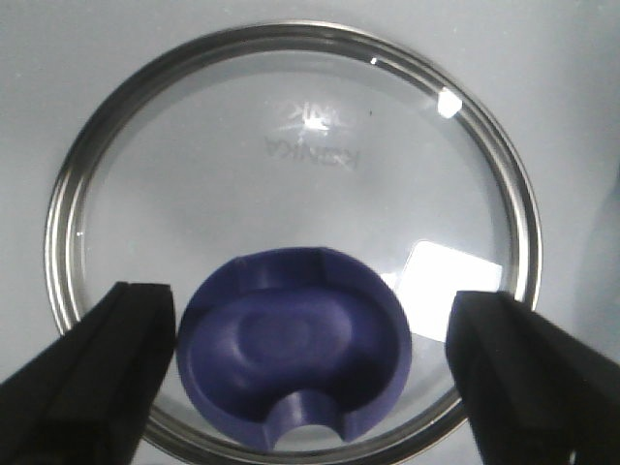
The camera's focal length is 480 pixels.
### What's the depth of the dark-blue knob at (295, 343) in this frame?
Its depth is about 12.6 cm.

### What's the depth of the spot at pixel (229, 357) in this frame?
Its depth is about 12.5 cm.

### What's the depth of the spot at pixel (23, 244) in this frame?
Its depth is about 17.0 cm.

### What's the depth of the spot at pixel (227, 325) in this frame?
Its depth is about 12.3 cm.

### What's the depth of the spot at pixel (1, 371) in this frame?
Its depth is about 18.3 cm.

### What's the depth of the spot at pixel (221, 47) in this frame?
Its depth is about 15.3 cm.

